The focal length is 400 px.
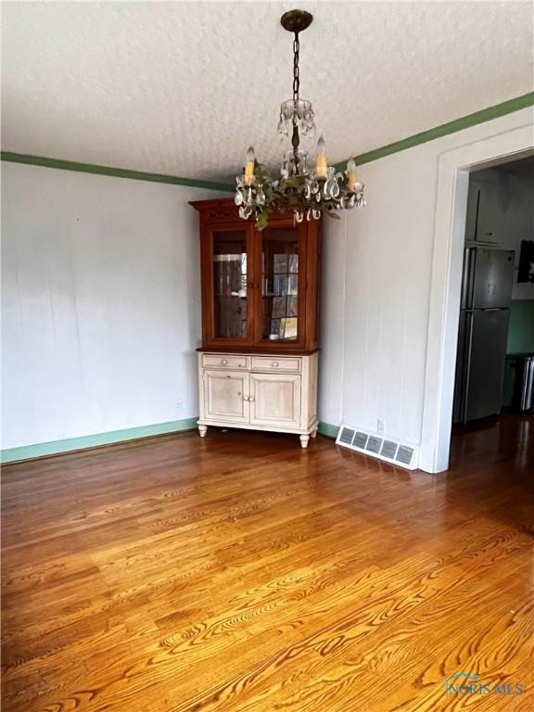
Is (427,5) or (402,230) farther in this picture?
(402,230)

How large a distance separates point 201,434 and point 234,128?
2628 mm

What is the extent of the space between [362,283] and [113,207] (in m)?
2.27

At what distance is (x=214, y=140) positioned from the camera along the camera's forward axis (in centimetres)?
294

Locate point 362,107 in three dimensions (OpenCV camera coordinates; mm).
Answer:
(580, -1505, 2445)

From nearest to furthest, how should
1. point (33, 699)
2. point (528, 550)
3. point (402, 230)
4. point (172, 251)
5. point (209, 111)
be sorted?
1. point (33, 699)
2. point (528, 550)
3. point (209, 111)
4. point (402, 230)
5. point (172, 251)

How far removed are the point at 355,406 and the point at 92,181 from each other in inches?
118

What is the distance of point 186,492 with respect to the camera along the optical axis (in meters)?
2.78

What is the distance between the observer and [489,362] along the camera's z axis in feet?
14.0

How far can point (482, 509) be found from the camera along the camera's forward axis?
252 cm

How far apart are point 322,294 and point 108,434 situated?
2.38 metres

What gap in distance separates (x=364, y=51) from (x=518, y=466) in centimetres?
305

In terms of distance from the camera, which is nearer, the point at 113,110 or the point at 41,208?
the point at 113,110

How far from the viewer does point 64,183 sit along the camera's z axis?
332 cm

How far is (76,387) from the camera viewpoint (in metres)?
3.54

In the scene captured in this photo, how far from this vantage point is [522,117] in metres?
2.33

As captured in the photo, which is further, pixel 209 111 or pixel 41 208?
pixel 41 208

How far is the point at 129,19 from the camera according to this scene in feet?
5.41

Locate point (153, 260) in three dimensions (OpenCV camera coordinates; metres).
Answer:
(-1.07, -0.89, 3.79)

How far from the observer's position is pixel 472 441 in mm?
3789

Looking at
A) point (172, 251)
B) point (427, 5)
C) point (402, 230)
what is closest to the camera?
point (427, 5)

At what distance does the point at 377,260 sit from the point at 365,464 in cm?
166

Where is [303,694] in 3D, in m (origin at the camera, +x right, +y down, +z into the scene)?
(0.12, 1.13, 1.35)
